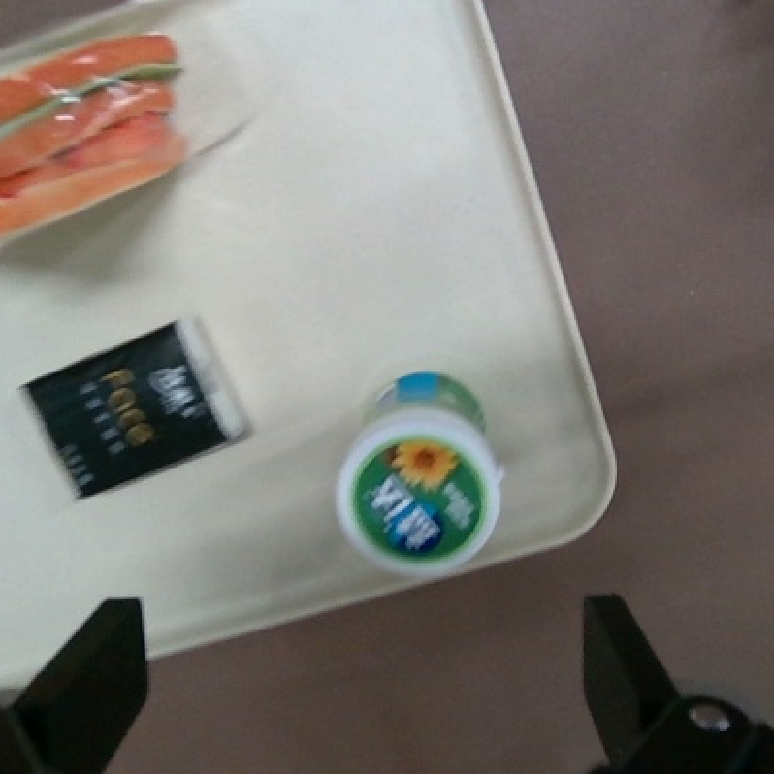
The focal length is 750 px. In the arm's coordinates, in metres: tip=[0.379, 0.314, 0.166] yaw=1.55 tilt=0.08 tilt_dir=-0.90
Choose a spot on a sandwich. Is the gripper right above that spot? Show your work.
Sandwich: pixel (32, 140)
Spot straight below the gripper: (407, 458)
Offset right in the image: about -0.115 m
Offset up in the image: about 0.105 m
Image right, in the arm's axes = (cos(yaw), sin(yaw)) = (cos(1.55), sin(1.55)) = (0.021, 1.000)
Image up, in the arm's axes = (-sin(yaw), cos(yaw)) = (-1.000, 0.021)
Move = offset right * image right + offset up * image up = -0.115 * (0.021, 1.000) + 0.105 * (-1.000, 0.021) = (-0.107, -0.113) m
Target = tip + move = (0.379, 0.314) + (-0.107, -0.113) = (0.272, 0.201) m
Distance to move = sqrt((-0.107)^2 + (-0.113)^2) = 0.156 m
Lined up (within 0.02 m)? 0.156 >= 0.02, so no
